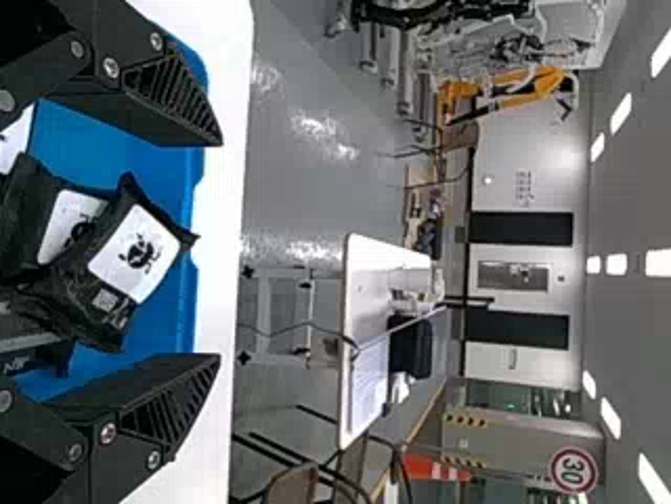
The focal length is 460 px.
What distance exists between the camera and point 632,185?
18.765 feet

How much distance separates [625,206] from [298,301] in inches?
218.76

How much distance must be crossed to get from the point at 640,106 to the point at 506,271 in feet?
12.13

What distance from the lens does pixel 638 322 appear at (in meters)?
5.26

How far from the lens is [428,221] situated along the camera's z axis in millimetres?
5304

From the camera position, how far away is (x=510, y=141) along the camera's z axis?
27.061ft

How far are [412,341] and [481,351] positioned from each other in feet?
24.71

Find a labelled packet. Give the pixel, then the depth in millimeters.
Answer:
[133, 257], 379 millimeters

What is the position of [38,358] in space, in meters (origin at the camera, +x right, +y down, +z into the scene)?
(-0.228, 0.082, 0.373)

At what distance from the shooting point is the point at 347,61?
10.628 ft

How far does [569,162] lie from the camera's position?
791.8 cm

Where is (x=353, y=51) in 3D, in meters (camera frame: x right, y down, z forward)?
(0.138, -1.485, 3.348)

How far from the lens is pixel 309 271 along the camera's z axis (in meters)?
1.41

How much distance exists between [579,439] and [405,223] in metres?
4.58

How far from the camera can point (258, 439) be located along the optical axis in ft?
6.87

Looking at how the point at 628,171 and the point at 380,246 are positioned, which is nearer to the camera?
the point at 380,246

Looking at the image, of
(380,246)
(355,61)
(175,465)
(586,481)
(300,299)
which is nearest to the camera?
(175,465)

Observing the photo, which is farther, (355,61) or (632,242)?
(632,242)
